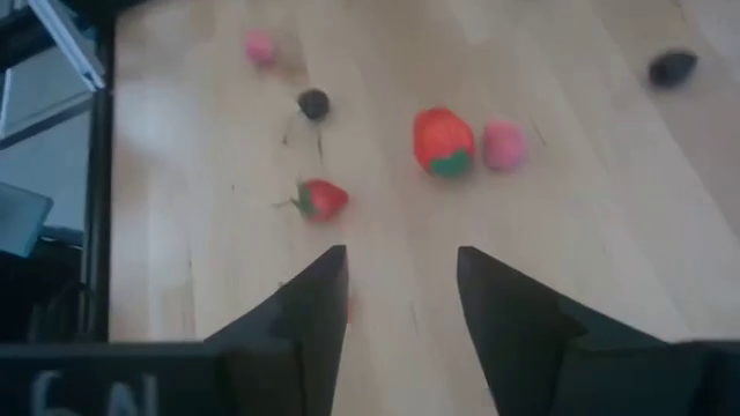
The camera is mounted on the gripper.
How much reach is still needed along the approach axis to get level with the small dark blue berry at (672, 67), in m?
0.158 m forward.

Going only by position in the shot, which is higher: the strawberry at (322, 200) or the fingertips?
The strawberry at (322, 200) is higher in the shot.

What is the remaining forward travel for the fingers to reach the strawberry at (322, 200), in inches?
Around 6.4 in to go.

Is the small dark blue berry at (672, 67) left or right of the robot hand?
My answer: right.

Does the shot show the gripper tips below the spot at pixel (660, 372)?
No.

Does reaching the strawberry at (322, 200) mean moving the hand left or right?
Going by the photo, left.

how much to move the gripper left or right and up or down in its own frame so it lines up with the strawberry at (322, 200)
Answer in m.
It's 0.045 m left and 0.037 m down in the gripper's frame.

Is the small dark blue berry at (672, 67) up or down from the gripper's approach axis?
Move the gripper up.

